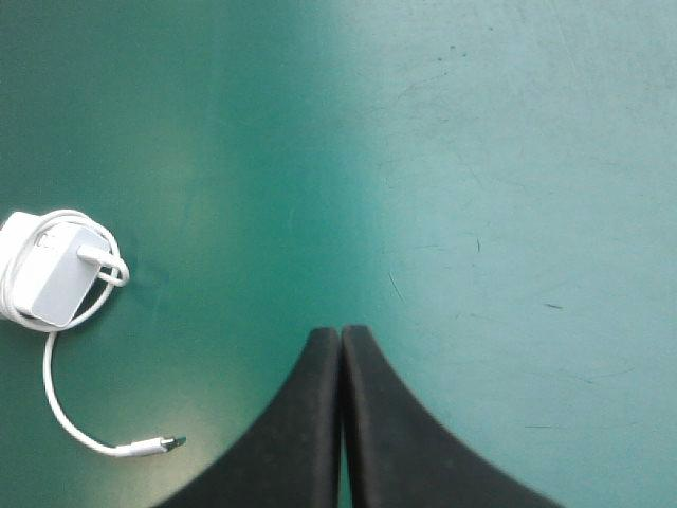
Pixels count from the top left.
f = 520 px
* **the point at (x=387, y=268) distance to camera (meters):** 0.297
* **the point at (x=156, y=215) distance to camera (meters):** 0.332
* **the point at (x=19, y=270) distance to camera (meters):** 0.295
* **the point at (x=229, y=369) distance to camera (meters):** 0.288
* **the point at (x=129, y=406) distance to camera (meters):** 0.288
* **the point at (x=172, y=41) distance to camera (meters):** 0.385
